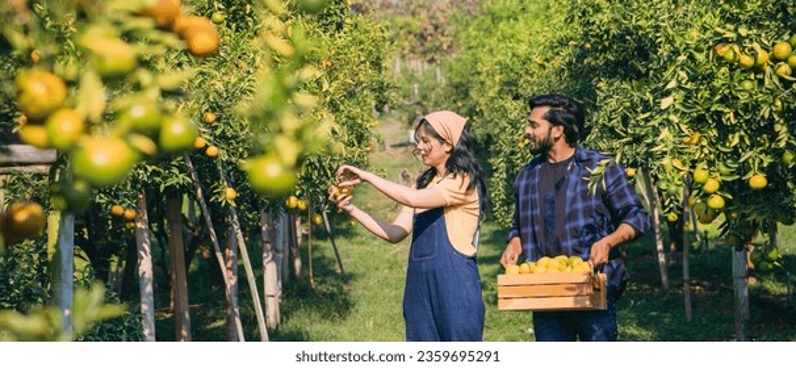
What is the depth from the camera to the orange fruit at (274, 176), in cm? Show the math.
Edge pixels: (247, 177), (298, 177)
Real span across the view ~ 7.4 cm
Apparent span = 298 - 247 = 51 px
Focal length ~ 1550 px
Distance = focal length * real span / apparent span = 1550 * 7.4 / 51 = 224.9 cm
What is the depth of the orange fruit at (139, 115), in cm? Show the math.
Edge pixels: (116, 117), (162, 117)
Real span across the view ~ 6.9 cm
Apparent span = 162 - 116 = 46 px
Distance = focal length * real span / apparent span = 1550 * 6.9 / 46 = 232.5 cm
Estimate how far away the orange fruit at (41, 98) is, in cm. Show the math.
Edge pixels: (35, 68), (35, 121)
Real span across the view ~ 8.2 cm
Apparent span = 121 - 68 = 53 px
Distance = focal length * real span / apparent span = 1550 * 8.2 / 53 = 239.8 cm
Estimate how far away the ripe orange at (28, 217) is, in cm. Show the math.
Edge pixels: (6, 219), (45, 219)
Real span across the view ~ 8.1 cm
Apparent span = 45 - 6 = 39 px
Distance = focal length * real span / apparent span = 1550 * 8.1 / 39 = 321.9 cm
